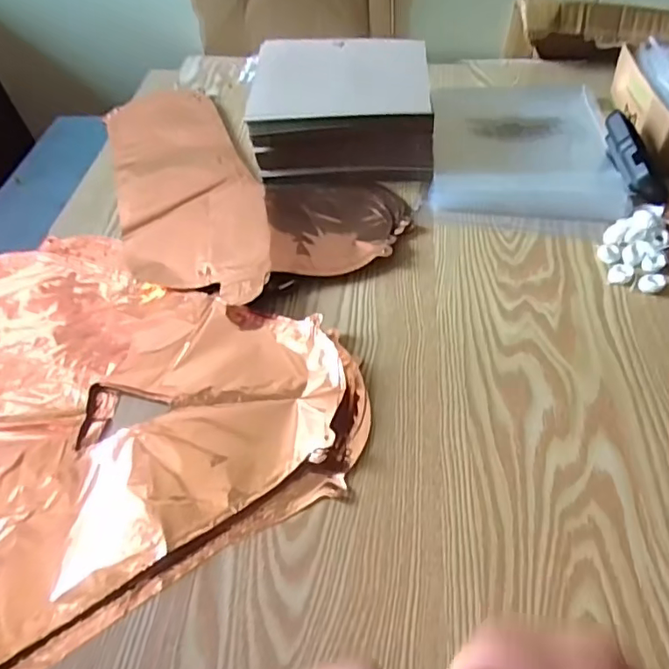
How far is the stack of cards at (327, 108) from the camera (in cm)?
63.0
